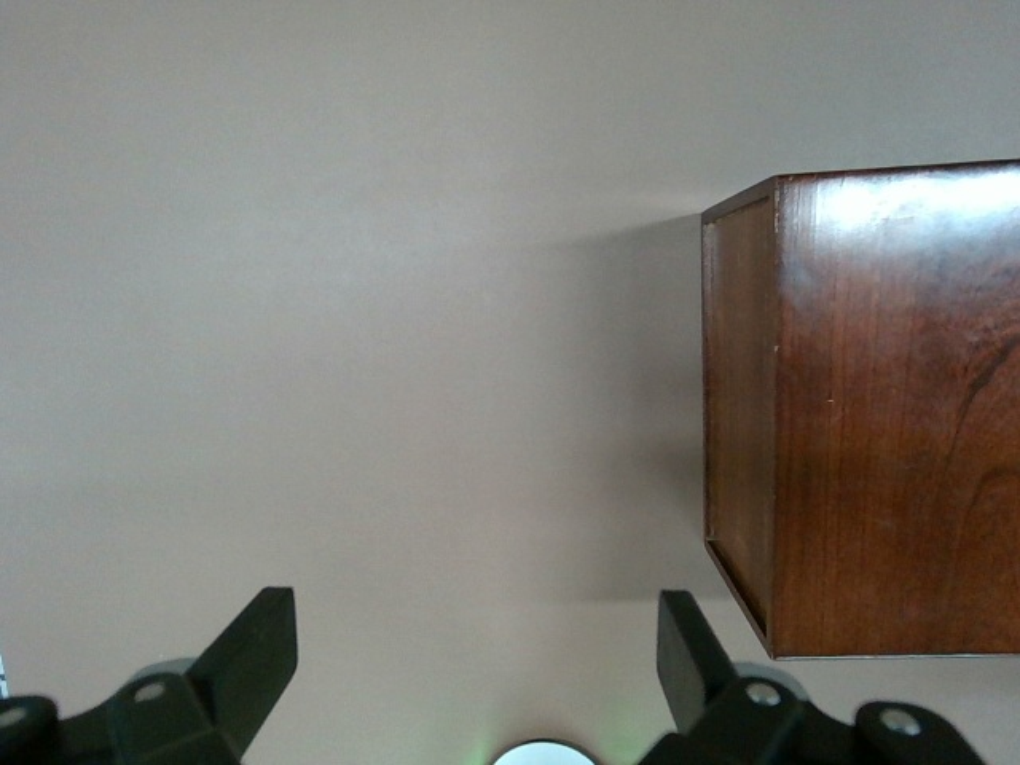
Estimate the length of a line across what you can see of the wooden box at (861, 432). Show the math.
Real size ~ 33.8 cm
Edge pixels: (861, 171), (861, 654)
Size in the image = 654 - 171 = 483 px
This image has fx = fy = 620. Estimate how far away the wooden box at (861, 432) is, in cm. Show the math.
Depth = focal length * real size / size in the image = 620 * 33.8 / 483 = 43.4 cm
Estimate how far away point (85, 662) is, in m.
0.731
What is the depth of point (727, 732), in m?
0.097
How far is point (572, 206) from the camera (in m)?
0.614
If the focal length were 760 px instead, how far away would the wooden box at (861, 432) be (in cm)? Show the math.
Depth = focal length * real size / size in the image = 760 * 33.8 / 483 = 53.2 cm
